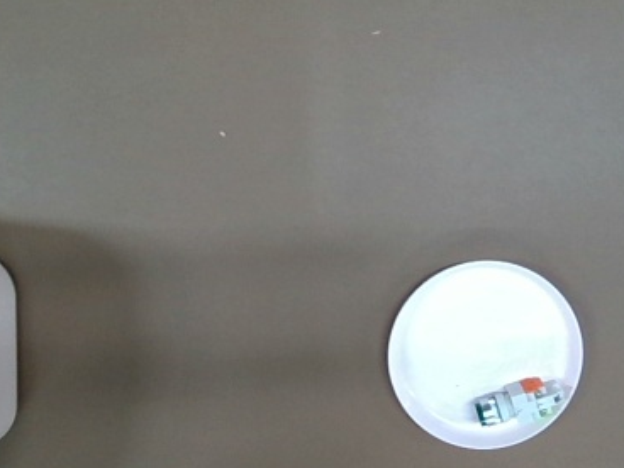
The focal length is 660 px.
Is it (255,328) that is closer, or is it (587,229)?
(587,229)

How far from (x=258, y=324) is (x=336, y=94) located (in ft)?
0.754

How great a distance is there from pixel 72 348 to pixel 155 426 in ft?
0.364

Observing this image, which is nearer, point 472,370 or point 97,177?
point 472,370

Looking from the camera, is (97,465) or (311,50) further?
(97,465)

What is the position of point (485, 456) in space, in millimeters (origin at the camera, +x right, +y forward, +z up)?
(172, 622, -223)

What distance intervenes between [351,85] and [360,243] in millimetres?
144

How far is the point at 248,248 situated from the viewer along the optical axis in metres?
0.640

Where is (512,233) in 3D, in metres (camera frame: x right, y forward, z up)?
(0.189, 0.604, 0.001)

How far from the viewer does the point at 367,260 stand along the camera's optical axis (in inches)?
24.62

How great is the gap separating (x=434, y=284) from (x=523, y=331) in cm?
9.8

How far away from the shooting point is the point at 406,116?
61.0 cm

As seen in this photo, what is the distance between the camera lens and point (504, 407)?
0.584m

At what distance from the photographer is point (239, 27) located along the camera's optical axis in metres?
0.626

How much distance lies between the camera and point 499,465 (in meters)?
0.621

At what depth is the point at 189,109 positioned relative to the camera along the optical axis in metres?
0.638

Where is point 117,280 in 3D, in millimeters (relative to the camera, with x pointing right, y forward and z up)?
(-184, 660, -47)

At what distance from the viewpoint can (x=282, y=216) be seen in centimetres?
63.3

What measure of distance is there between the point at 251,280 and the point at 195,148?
133mm

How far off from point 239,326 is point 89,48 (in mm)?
288

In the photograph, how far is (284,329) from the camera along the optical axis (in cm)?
64.2
